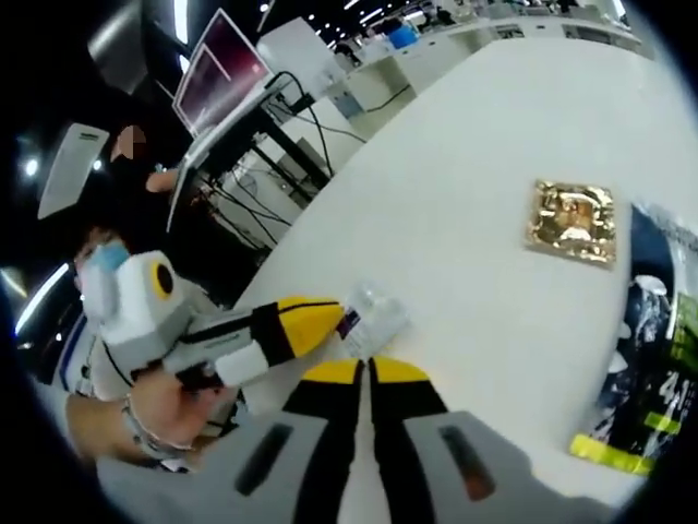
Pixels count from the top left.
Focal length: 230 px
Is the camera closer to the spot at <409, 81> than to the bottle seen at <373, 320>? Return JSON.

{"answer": false}

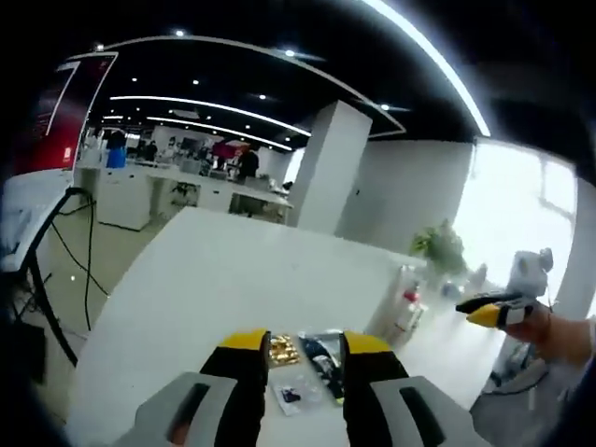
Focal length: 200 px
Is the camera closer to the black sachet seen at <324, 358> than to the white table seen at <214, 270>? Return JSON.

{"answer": true}

